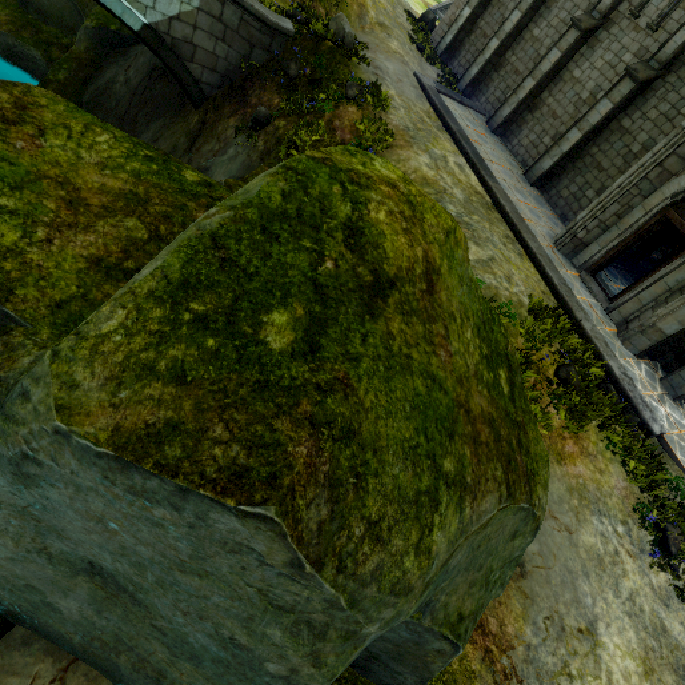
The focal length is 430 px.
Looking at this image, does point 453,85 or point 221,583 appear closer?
point 221,583

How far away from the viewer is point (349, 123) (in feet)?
44.1

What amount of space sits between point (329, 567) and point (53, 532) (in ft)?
6.32

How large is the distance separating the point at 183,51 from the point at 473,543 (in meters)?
15.7

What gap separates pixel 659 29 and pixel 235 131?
14222 millimetres

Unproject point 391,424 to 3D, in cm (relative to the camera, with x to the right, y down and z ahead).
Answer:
(30, 52, 265)

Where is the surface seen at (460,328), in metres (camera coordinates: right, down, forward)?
(1.01, -0.11, 3.67)

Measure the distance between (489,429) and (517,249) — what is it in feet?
33.9

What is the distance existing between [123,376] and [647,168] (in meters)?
14.5

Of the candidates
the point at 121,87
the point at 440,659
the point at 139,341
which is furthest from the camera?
the point at 121,87

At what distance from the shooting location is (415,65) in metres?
18.6

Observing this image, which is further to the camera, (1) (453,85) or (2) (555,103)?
(1) (453,85)

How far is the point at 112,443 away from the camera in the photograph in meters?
2.20

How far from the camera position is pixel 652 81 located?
47.1 ft

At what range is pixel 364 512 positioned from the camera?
2.47 meters

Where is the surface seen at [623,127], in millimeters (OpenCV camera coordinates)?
(9630, -7343, 15002)

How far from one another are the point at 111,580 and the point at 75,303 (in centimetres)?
206

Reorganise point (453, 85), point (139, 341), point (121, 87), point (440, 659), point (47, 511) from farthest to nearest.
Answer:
point (453, 85) > point (121, 87) > point (440, 659) > point (47, 511) > point (139, 341)

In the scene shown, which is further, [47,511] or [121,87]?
[121,87]

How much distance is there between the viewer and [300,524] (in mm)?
2166

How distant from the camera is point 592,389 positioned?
9.41 m

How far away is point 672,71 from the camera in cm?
1402

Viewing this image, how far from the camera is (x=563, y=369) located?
9177 mm
